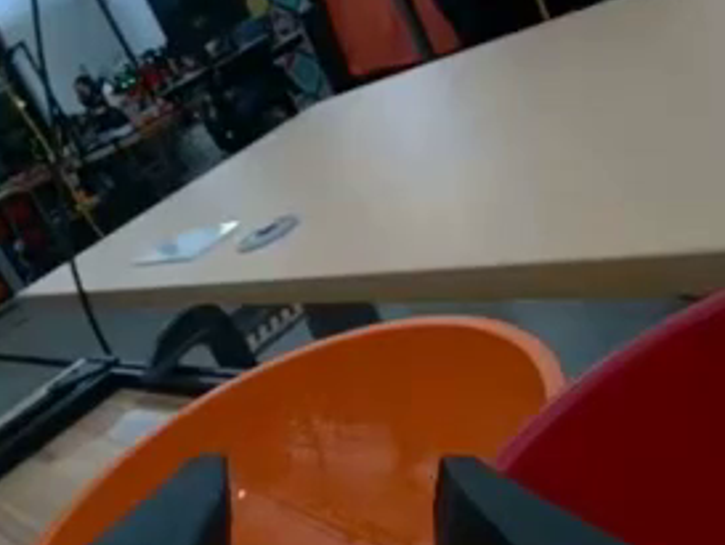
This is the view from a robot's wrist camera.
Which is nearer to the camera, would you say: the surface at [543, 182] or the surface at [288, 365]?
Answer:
The surface at [288, 365]
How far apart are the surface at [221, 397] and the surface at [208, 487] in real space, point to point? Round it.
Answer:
33cm
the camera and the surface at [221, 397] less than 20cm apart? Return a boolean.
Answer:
False
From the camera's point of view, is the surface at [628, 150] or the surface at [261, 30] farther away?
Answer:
The surface at [261, 30]
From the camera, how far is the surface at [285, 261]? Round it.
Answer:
78cm
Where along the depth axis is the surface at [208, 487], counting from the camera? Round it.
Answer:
9cm
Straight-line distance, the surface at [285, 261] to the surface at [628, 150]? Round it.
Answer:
30cm
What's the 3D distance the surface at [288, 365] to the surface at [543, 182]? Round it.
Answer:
33cm
